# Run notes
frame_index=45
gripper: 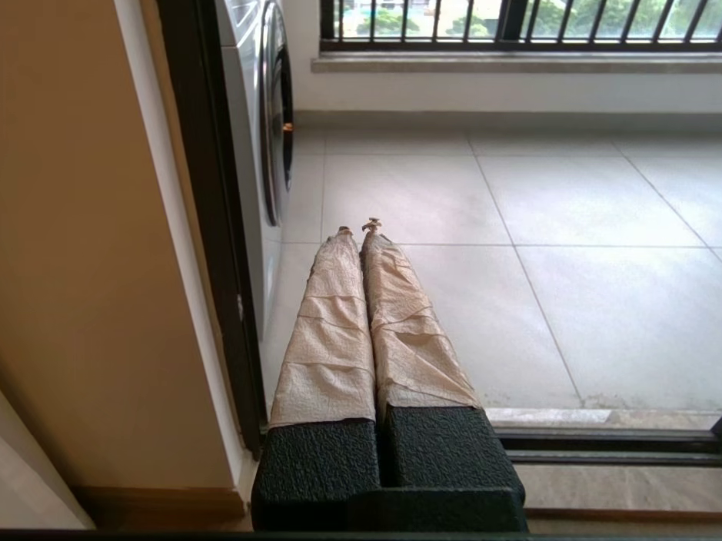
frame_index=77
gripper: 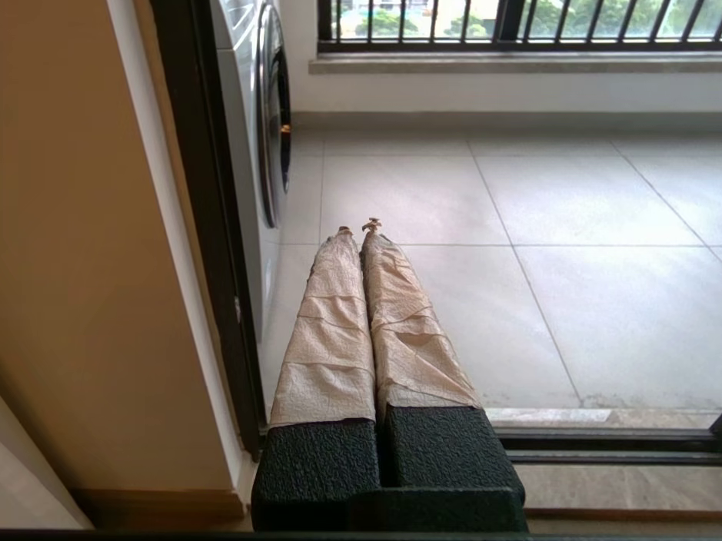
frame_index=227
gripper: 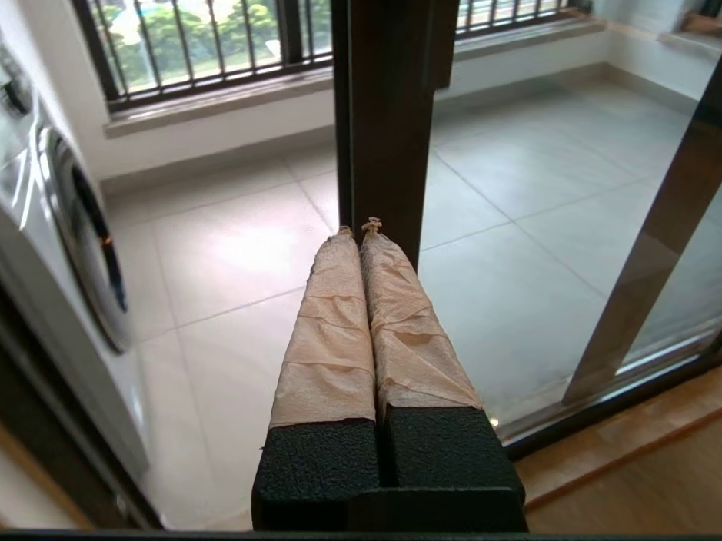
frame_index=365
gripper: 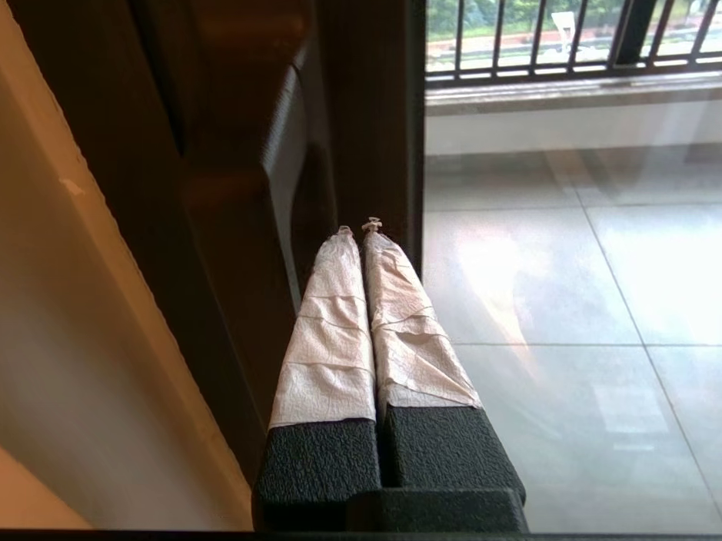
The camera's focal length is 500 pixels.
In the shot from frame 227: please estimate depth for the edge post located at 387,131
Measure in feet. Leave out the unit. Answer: 1.4
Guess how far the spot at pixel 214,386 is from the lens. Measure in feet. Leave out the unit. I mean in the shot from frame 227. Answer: 4.1
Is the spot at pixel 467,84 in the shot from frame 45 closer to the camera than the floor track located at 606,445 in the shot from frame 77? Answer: no
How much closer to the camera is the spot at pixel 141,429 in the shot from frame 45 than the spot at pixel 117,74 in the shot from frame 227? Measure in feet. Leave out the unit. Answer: 3.0
